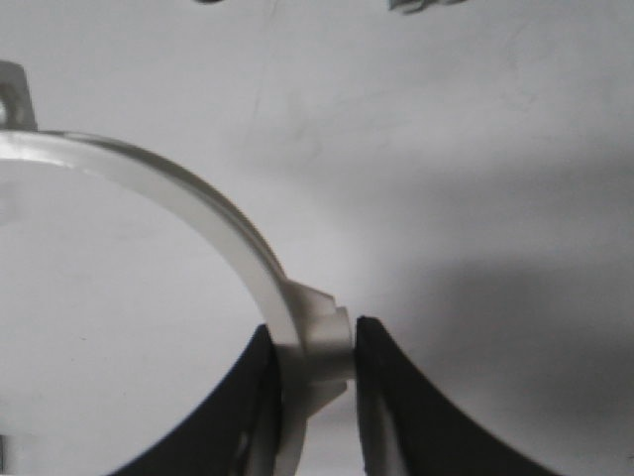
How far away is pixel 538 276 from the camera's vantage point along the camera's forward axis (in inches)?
7.92

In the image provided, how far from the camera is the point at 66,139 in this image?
98 mm

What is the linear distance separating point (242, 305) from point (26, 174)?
13.4 centimetres

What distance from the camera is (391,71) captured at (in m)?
0.21

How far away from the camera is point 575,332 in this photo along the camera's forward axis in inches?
7.80

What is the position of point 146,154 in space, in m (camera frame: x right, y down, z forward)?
(-0.036, -0.015, 0.104)

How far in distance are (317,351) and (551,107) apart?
0.16 metres

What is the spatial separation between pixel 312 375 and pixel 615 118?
0.17m

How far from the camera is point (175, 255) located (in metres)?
0.24

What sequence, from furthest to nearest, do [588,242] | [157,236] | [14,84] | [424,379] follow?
[157,236] → [588,242] → [14,84] → [424,379]

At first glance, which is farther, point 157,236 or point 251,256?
point 157,236

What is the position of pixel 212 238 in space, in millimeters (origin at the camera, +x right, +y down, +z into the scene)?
(-21, 2, 99)

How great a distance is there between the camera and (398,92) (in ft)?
0.70

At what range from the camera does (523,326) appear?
20.2 centimetres

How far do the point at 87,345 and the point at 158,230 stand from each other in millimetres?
70

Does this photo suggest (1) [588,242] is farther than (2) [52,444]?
No

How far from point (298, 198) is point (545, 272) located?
0.356 ft

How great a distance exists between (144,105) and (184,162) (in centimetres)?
3.5

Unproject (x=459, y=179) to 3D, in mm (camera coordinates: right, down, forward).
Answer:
(62, -20, 208)

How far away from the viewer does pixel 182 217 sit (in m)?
0.10

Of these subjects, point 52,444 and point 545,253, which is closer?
point 545,253

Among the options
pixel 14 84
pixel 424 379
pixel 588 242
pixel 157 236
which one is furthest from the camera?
pixel 157 236

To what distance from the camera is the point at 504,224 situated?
0.20 metres
